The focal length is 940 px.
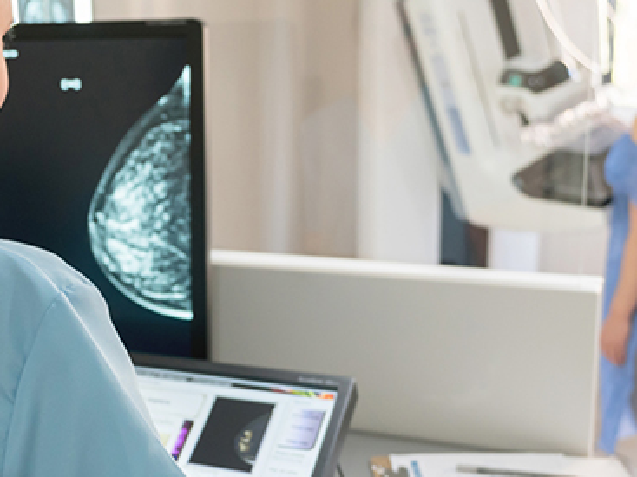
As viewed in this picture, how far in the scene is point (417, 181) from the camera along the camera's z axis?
1.52m

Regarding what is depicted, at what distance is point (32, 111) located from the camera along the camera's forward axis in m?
1.18

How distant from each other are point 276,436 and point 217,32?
2.68 feet

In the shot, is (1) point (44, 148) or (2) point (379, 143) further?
(2) point (379, 143)

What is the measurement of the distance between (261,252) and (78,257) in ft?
1.26

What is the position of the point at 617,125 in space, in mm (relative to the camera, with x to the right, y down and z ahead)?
(548, -208, 1801)

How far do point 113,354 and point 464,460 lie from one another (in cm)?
77

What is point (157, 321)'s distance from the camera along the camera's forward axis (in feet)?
3.89

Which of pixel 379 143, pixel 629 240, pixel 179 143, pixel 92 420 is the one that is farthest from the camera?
pixel 629 240

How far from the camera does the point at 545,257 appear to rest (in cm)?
137

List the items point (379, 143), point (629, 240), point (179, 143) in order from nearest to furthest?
point (179, 143), point (379, 143), point (629, 240)

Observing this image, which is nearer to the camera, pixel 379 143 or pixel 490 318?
pixel 490 318

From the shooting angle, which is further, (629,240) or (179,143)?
(629,240)

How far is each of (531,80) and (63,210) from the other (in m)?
0.72

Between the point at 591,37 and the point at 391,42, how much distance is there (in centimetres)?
30

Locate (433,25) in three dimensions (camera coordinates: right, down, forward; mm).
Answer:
(174, -329, 1481)

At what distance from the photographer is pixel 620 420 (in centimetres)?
238

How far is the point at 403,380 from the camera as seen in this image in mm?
1339

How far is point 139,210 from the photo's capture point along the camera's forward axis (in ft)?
3.82

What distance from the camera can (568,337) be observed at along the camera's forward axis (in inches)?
50.2

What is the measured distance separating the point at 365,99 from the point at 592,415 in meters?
0.60

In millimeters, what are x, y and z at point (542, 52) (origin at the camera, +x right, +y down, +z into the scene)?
(328, -274, 1431)

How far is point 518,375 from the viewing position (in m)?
1.30
